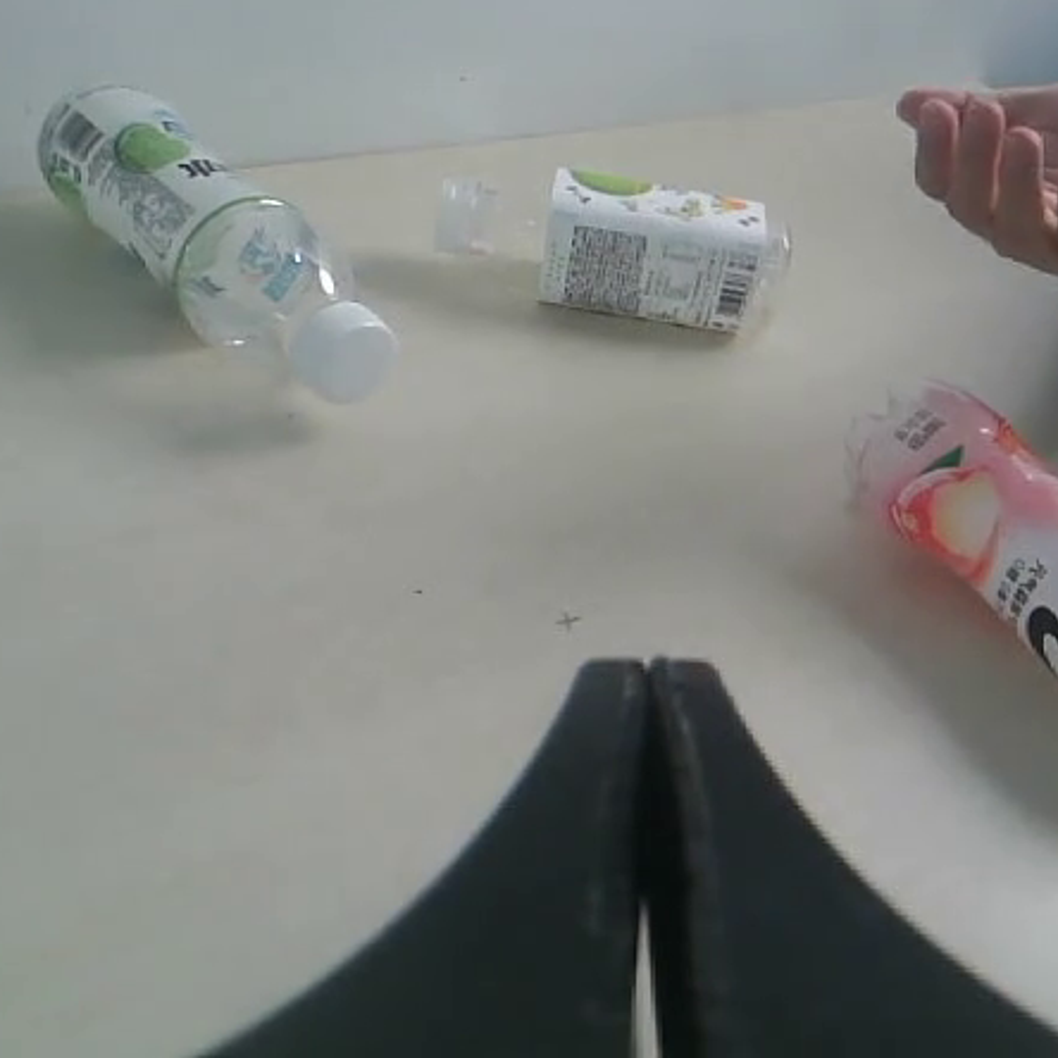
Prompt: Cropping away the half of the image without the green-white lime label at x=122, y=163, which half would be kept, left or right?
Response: left

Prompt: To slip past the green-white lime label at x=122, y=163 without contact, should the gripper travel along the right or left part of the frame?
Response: right

